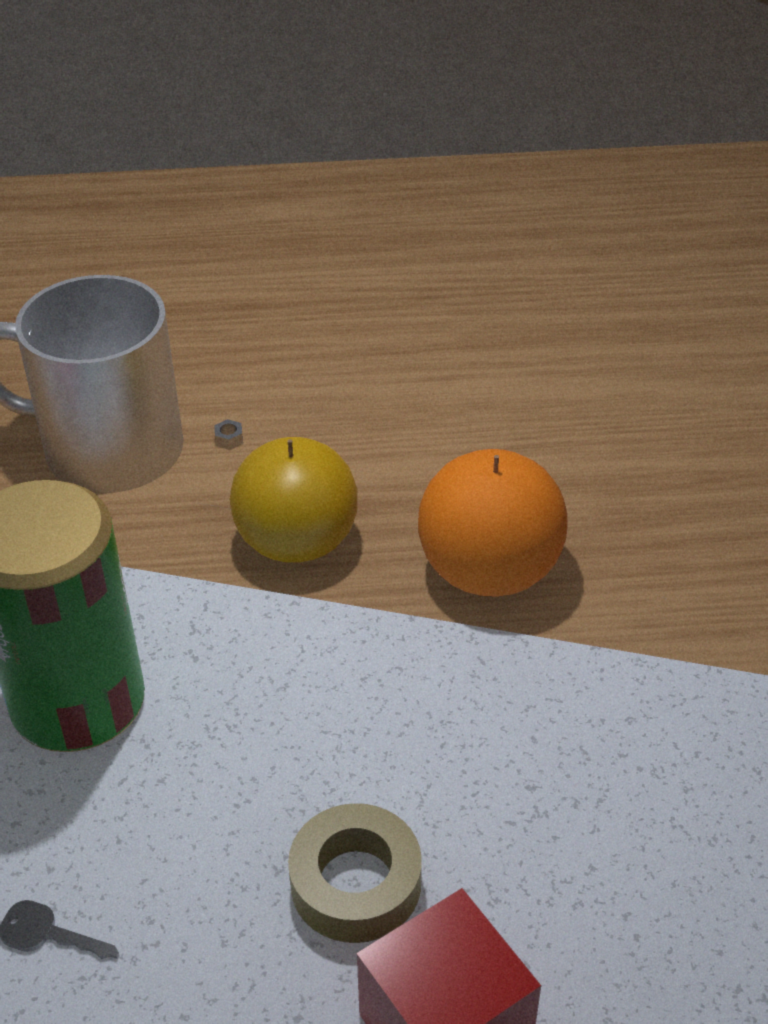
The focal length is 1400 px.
### Can you tell if the can at (64, 619) is closer to the camera than point (657, 252)?
yep

### Is the nut at (225, 435) less than 1000 millimeters out from the lens?
yep

### Determine whether point (118, 358) is positioned farther from the camera than the key at (44, 929).
yep

### How far is point (68, 942) from where the picture was taken? Measure in millimetres. Roughly is fine.
Looks like 595 millimeters.

### Estimate the distance from the camera to point (98, 500). Measure in millimetres. Roughly is fine.
About 619 millimeters from the camera.

